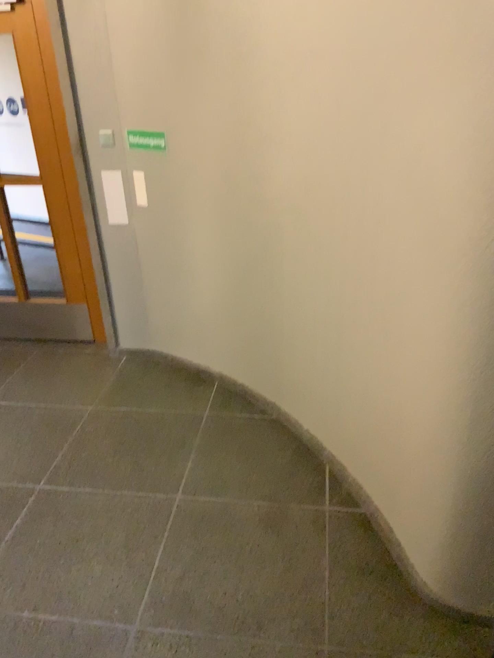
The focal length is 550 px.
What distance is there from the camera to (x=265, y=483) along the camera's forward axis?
2754 millimetres

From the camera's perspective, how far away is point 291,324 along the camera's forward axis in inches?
111

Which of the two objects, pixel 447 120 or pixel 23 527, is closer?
pixel 447 120

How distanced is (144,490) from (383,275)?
5.25ft

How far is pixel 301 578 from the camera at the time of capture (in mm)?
2262

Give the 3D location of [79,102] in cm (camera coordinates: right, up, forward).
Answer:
(-98, 130, 323)

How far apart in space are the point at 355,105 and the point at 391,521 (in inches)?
66.5

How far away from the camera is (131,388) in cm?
359

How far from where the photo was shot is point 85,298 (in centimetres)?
392

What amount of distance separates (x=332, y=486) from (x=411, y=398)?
0.89 m

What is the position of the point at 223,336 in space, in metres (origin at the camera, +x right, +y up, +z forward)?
(-0.14, -0.09, 3.40)

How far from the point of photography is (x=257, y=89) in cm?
253

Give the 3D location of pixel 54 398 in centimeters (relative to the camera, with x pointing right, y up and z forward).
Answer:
(-123, -49, 350)

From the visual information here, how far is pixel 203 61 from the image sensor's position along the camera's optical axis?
8.96 ft

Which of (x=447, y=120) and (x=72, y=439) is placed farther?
(x=72, y=439)

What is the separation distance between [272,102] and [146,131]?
38.0 inches

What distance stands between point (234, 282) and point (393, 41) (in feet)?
5.37

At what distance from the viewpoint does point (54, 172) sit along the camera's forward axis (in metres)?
3.59

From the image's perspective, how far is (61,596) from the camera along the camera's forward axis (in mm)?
2221

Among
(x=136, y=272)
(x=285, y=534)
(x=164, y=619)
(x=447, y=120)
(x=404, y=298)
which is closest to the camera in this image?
(x=447, y=120)

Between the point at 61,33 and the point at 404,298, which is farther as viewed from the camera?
the point at 61,33

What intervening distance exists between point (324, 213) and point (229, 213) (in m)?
0.76

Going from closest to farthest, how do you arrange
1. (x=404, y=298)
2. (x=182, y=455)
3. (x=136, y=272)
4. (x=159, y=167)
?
(x=404, y=298), (x=182, y=455), (x=159, y=167), (x=136, y=272)
